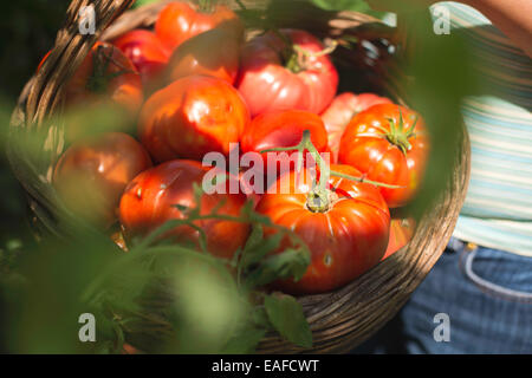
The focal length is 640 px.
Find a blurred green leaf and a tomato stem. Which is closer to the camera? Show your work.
Blurred green leaf: pixel (289, 319), depth ≈ 38.6 cm
Tomato stem: pixel (324, 174), depth ≈ 44.2 cm
Compare the depths: 38.6 < 44.2
Answer: blurred green leaf
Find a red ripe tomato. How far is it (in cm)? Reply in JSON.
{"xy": [331, 229], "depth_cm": 44.0}
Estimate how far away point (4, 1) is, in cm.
60.1
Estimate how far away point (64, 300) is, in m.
0.278
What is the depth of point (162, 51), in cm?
59.3
